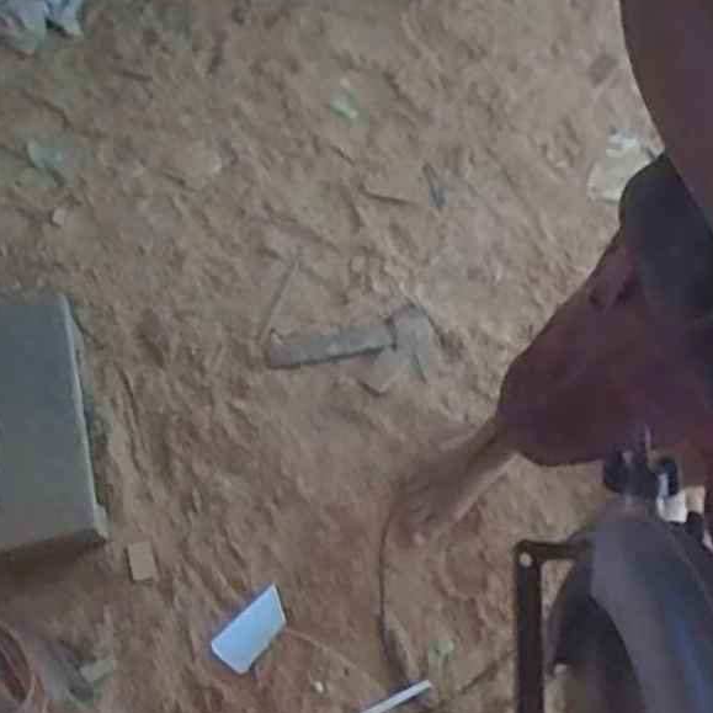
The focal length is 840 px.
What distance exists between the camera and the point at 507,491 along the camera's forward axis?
1231mm

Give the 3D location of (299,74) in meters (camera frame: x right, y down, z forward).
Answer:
(-0.104, -0.515, 1.534)

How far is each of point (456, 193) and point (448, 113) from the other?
17.5 cm

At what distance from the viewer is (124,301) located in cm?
130.3

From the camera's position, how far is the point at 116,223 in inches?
52.77

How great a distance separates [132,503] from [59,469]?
0.110 m

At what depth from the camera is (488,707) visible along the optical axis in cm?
112.7

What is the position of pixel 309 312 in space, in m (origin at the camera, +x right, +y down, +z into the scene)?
(-0.074, -0.069, 1.305)

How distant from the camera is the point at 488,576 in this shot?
3.910ft

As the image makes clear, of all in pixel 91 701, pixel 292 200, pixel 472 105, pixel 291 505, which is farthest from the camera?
pixel 472 105

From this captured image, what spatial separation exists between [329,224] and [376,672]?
693mm

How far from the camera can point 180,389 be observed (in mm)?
1245

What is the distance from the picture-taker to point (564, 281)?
1361mm

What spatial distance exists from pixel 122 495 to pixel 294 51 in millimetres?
886

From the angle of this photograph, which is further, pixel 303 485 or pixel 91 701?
pixel 303 485

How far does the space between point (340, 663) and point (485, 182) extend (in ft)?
2.703

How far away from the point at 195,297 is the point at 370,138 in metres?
0.434

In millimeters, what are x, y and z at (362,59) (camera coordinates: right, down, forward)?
(10, -546, 1552)

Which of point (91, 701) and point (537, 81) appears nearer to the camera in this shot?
point (91, 701)

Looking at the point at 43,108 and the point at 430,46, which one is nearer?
the point at 43,108

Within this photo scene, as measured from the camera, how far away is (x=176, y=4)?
1.526 metres

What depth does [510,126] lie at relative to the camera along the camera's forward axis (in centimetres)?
151.6

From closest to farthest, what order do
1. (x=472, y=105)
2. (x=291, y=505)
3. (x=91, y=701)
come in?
(x=91, y=701) → (x=291, y=505) → (x=472, y=105)
